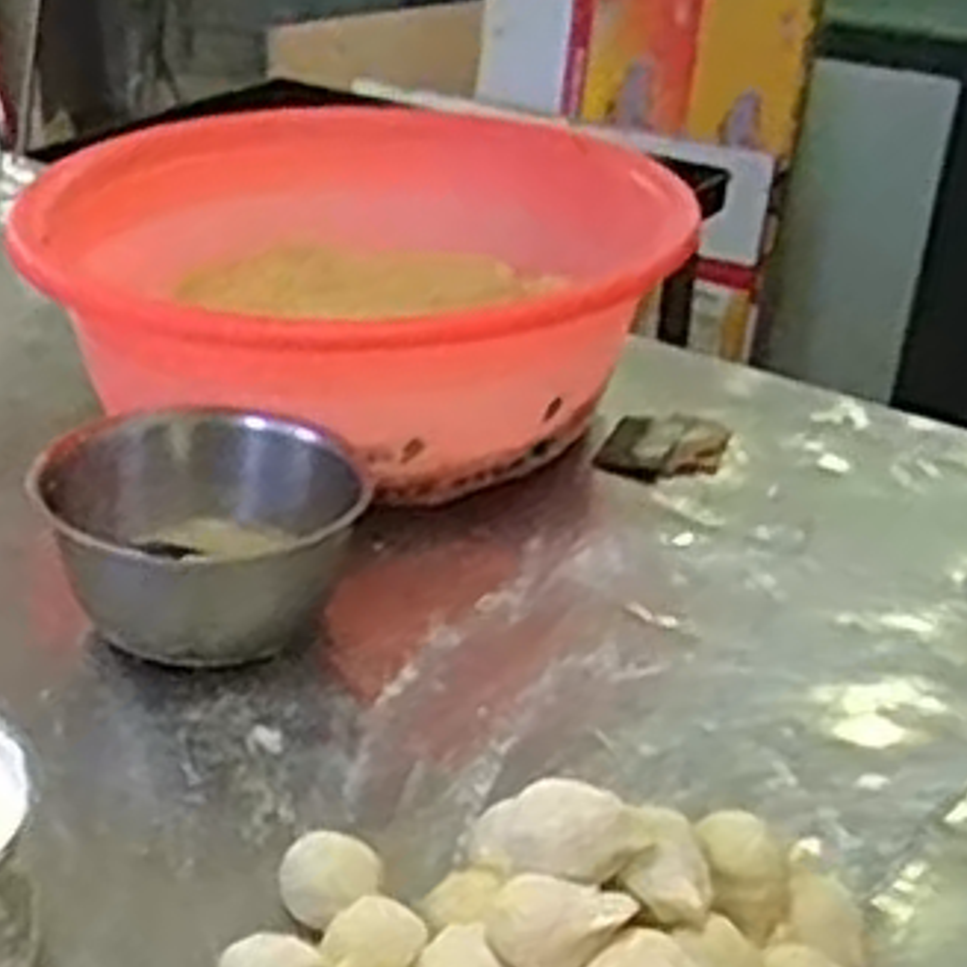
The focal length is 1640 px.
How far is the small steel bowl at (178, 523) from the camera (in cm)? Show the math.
Opposite edges: (28, 487), (370, 487)
Real size: about 18.2 cm
Size in the image = 370 - 28 = 342 px
Distance = focal length * real size / size in the image = 1640 * 18.2 / 342 = 87.3 cm
